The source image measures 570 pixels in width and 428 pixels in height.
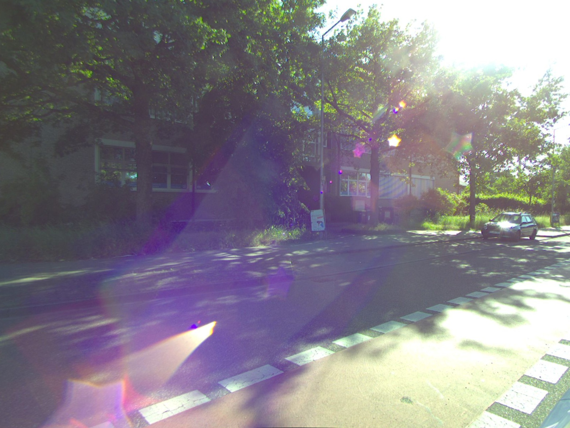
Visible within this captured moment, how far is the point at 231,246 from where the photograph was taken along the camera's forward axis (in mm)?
11554

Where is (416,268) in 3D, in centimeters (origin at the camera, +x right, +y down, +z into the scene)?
(344, 138, 915)

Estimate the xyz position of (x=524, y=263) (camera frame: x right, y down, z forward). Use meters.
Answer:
(6.91, 1.36, 9.96)

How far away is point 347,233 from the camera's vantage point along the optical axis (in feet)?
56.6

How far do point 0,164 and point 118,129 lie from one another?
4.79 meters

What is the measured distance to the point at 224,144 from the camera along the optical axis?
1557 centimetres

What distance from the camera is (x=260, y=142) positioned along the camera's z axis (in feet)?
48.5

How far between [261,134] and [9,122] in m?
8.50

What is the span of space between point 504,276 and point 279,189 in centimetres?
934

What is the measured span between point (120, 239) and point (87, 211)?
285cm

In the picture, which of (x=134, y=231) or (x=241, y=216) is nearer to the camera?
(x=134, y=231)

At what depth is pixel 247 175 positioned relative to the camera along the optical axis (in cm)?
1503

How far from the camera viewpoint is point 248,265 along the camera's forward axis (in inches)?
331

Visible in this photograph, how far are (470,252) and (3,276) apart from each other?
13.2 meters

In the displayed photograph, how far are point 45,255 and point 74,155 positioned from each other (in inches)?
388

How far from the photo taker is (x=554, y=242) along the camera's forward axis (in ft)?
53.4

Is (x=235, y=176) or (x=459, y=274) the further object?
(x=235, y=176)

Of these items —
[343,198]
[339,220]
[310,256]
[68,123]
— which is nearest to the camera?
[310,256]

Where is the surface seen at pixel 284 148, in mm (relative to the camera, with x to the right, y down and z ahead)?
(-19, -2633, 14718)

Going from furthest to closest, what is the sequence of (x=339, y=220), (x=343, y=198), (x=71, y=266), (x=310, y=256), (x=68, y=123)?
(x=343, y=198) → (x=339, y=220) → (x=68, y=123) → (x=310, y=256) → (x=71, y=266)

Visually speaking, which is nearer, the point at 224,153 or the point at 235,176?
the point at 235,176

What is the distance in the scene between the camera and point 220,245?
1142 centimetres

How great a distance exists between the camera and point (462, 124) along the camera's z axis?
49.2 ft
